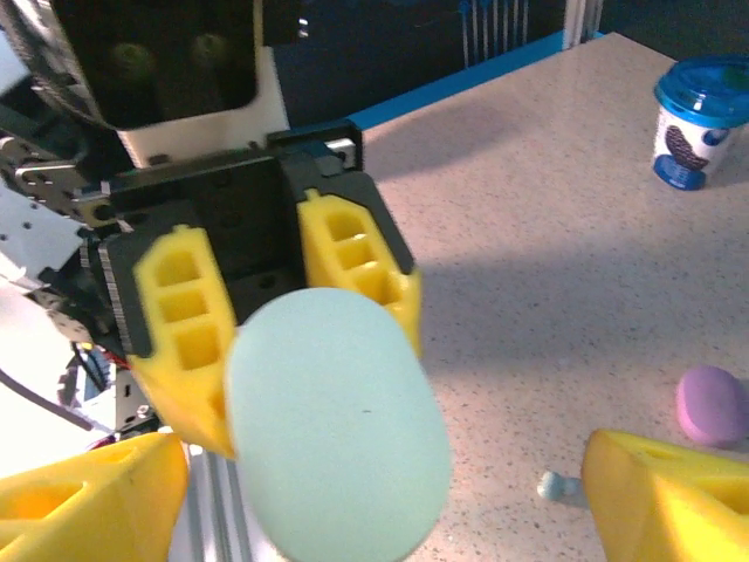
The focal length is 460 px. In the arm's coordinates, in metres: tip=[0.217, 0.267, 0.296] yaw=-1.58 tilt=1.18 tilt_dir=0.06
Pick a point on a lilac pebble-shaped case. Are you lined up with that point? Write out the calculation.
Lilac pebble-shaped case: pixel (712, 404)
Where the gripper would land if lowered vertically: (383, 455)
Offset right in the image ≈ 0.200 m
Offset up in the image ≈ 0.115 m
Image right, in the arm's axes = (cos(yaw), sin(yaw)) = (cos(-1.58), sin(-1.58)) = (-0.009, -1.000)
Image up, in the arm's axes = (-sin(yaw), cos(yaw)) = (1.000, -0.009)
Move = offset right × image right + offset up × image up = 0.200 × (-0.009, -1.000) + 0.115 × (1.000, -0.009) = (0.113, -0.201) m
Goal = tip + move = (0.217, 0.267) + (0.113, -0.201) = (0.330, 0.066) m
Length of the move = √(0.113² + (-0.201)²) = 0.231 m
Lined up (within 0.02 m)? 0.231 ≥ 0.02, so no
